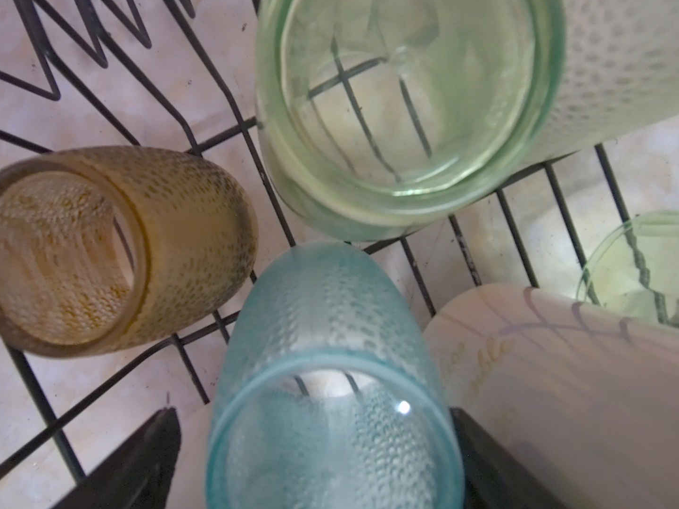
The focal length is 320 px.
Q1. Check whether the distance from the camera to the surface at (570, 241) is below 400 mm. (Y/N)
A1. Y

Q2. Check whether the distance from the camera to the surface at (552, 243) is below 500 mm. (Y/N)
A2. Y

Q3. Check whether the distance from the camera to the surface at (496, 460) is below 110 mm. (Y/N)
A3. Y

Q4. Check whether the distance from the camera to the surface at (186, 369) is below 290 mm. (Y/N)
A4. Y

